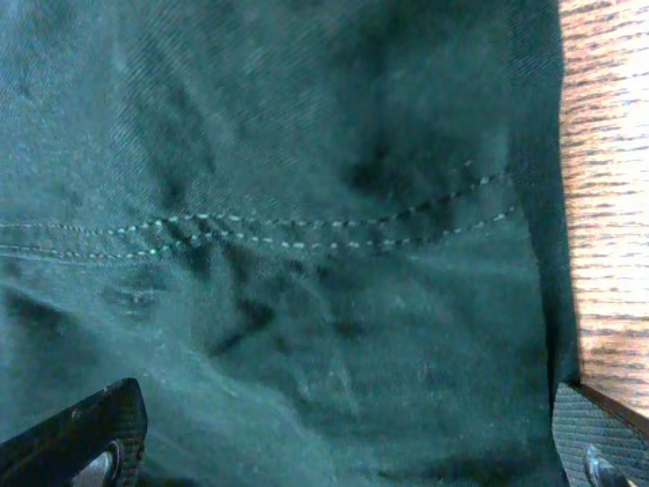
Comparing the spot at pixel x=241, y=315 and the spot at pixel x=530, y=245, the smaller distance from the camera belongs to the spot at pixel x=530, y=245.
The spot at pixel x=238, y=321 sits deeper in the scene than the spot at pixel x=323, y=227, by 23 millimeters.
In the real scene, the spot at pixel x=338, y=83 and the spot at pixel x=241, y=315 are separated by 68 millimeters, point to point.
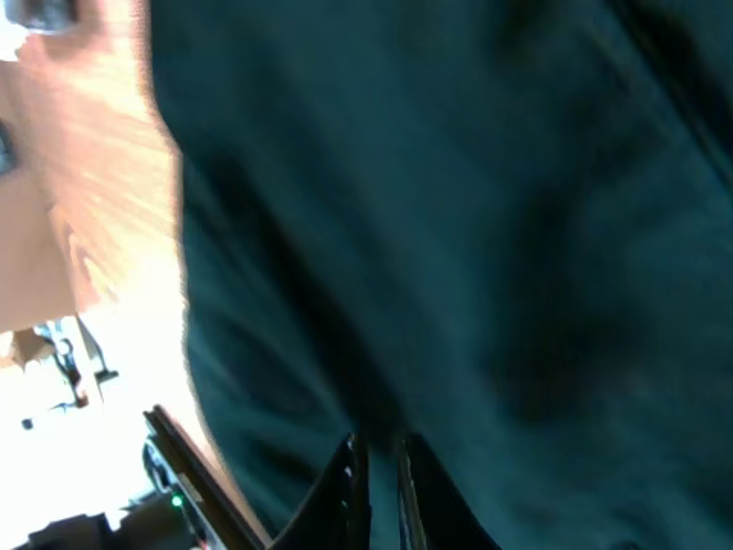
Comparing the spot at pixel x=439, y=355 and the spot at pixel x=651, y=291, the smaller distance from the camera belongs to the spot at pixel x=651, y=291.
The spot at pixel x=168, y=184 sits deeper in the scene than the spot at pixel x=671, y=384, by 231 millimeters.
In the real scene, the spot at pixel x=439, y=355 and the spot at pixel x=168, y=184 are separated by 252 millimeters, point to point.
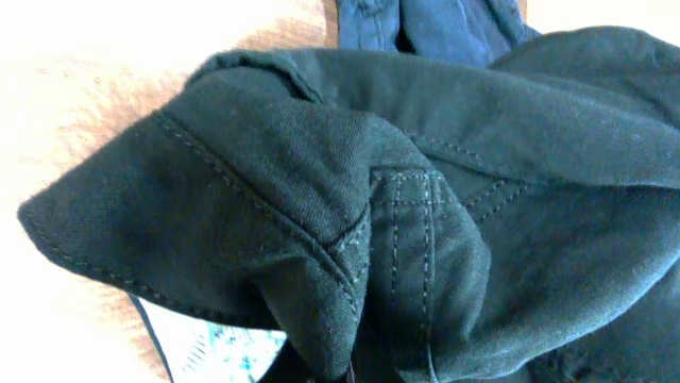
Comparing the spot at pixel x=254, y=44 and the spot at pixel x=197, y=254, the smaller distance from the camera belongs to the spot at pixel x=197, y=254.
In the real scene, the spot at pixel x=157, y=227 and the spot at pixel x=527, y=264 are separated by 106 millimeters, point to point.
